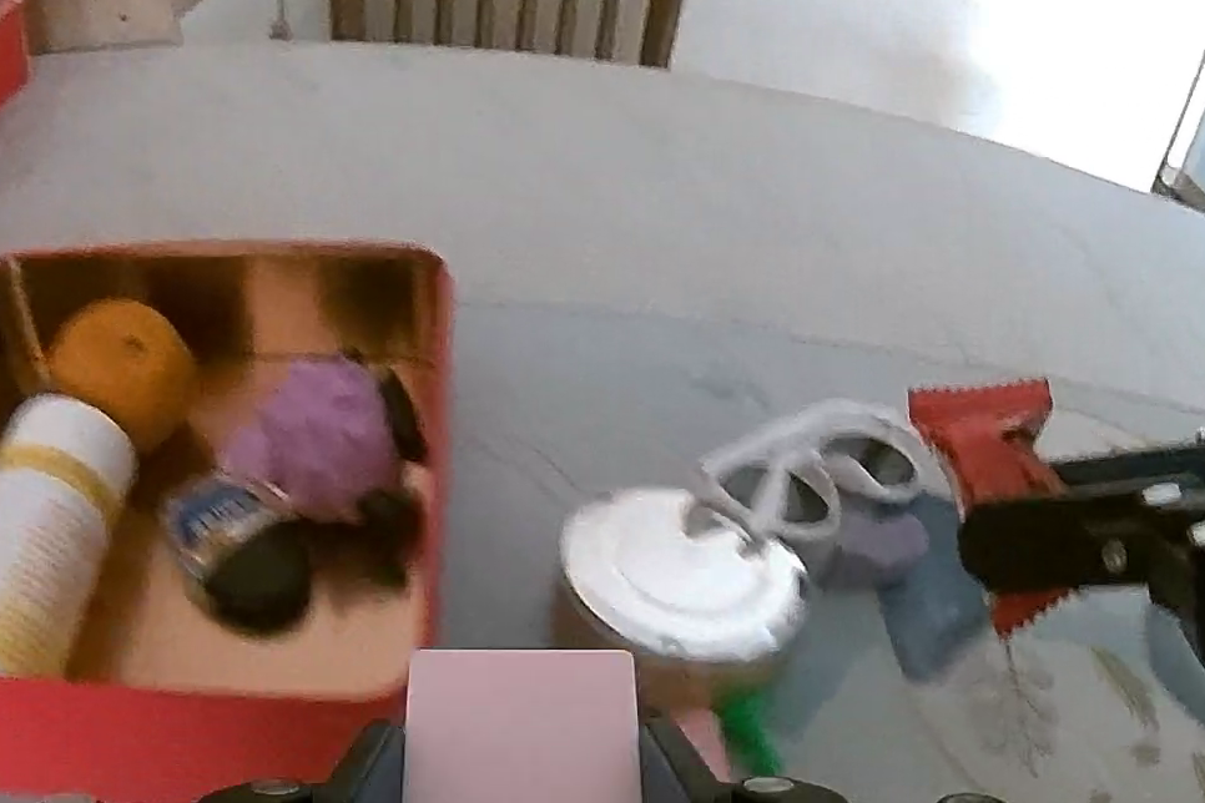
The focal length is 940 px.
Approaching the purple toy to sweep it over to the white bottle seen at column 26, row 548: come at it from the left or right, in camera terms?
right
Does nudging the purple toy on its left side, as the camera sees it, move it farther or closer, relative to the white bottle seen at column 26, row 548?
farther
